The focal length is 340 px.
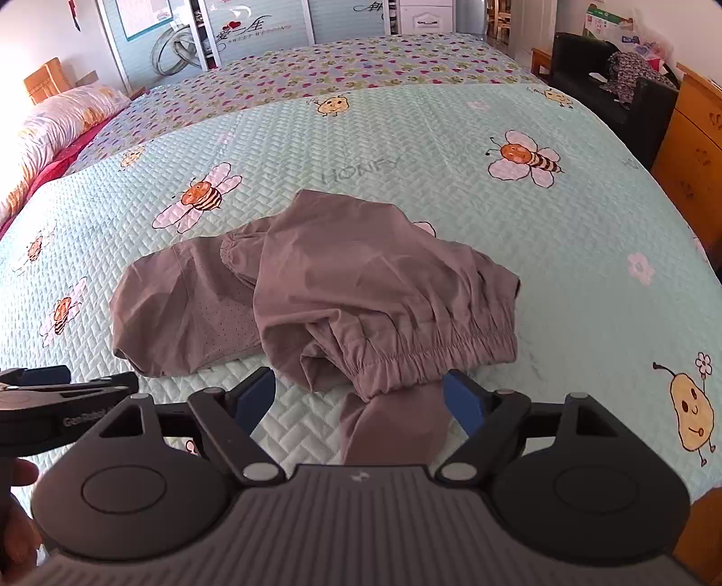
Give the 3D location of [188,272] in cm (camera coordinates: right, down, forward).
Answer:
(-21.0, -2.9, 36.6)

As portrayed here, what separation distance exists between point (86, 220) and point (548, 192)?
0.898m

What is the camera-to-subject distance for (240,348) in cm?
31.0

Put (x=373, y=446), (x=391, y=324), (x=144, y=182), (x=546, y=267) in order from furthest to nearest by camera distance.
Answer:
(x=144, y=182) > (x=546, y=267) > (x=391, y=324) > (x=373, y=446)

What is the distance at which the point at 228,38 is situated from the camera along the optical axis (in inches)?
62.57

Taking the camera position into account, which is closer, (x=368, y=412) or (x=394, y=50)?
(x=368, y=412)

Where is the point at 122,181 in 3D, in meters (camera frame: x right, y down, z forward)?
(-0.574, -0.274, 0.617)

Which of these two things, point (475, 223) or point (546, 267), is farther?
point (475, 223)

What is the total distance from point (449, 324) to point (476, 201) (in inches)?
10.27

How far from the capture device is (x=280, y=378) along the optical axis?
30.3 cm

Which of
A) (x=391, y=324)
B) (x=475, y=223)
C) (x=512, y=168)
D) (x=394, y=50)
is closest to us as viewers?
(x=391, y=324)

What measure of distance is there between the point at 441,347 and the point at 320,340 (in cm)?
9.4

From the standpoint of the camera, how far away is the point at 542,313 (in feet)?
1.038

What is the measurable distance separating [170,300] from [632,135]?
138.4 cm

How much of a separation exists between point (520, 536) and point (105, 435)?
0.091 m

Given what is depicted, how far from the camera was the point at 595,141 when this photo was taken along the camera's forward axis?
0.508 m

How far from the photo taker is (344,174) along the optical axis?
0.486 m

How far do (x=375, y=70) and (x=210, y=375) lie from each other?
90.9 centimetres

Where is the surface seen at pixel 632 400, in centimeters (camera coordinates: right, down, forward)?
(26.7, 10.3, 24.5)

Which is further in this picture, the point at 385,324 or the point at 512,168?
the point at 512,168

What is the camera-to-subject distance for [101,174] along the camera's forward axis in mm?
675

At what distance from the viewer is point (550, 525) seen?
0.038 metres

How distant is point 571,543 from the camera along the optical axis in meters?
0.034
